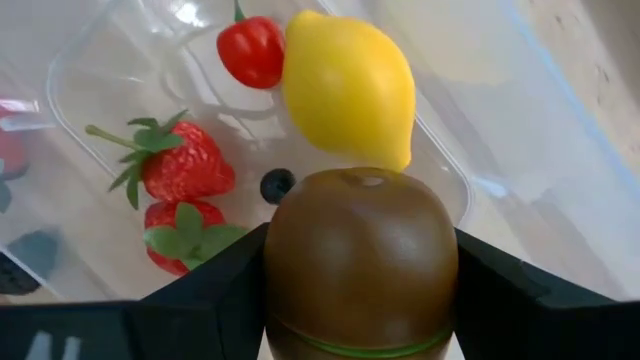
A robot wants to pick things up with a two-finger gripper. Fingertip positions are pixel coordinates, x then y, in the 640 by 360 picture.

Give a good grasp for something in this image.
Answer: [[122, 96], [226, 261]]

